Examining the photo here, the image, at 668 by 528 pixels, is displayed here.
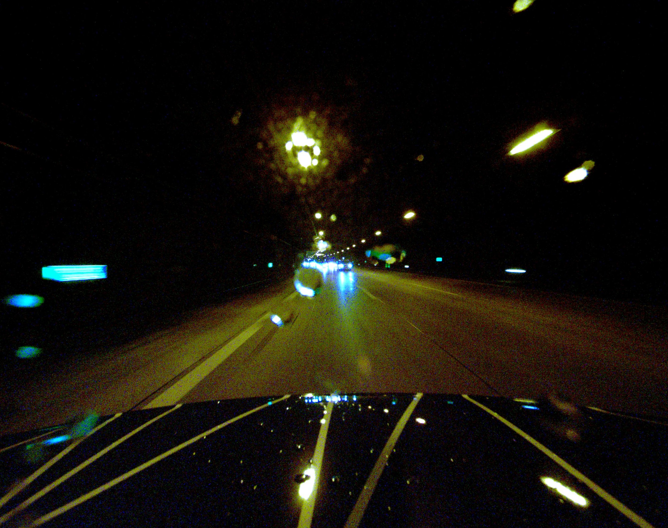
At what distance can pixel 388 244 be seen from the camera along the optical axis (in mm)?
43208

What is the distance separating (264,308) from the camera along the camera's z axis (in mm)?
9834

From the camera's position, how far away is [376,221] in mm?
21703

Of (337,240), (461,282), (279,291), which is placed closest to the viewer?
(279,291)

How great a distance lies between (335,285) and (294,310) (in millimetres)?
9257

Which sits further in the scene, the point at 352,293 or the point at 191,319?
the point at 352,293

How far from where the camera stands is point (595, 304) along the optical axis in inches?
322

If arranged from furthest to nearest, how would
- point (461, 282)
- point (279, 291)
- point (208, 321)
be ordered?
point (461, 282) → point (279, 291) → point (208, 321)

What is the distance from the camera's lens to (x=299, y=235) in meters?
33.6

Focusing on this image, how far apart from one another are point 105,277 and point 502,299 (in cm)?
1256

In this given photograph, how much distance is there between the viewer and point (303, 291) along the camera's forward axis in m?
15.0

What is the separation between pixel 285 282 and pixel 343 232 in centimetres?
1072

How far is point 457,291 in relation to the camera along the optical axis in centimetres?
1255

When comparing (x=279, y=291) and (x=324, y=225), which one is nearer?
(x=279, y=291)

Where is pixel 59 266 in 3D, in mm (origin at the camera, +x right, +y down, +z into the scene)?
(-5638, 57, 5275)

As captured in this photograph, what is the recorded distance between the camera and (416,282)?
18114 mm

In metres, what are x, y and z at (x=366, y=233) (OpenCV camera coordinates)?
(4.11, -3.73, 31.78)

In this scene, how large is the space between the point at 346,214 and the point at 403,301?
10072 millimetres

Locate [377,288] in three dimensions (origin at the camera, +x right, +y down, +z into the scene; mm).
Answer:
(2603, 1443, 15111)

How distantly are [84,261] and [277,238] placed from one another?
19638 mm

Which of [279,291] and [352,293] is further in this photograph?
[279,291]

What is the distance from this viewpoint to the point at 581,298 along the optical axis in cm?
926

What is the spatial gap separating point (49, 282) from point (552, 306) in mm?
12927
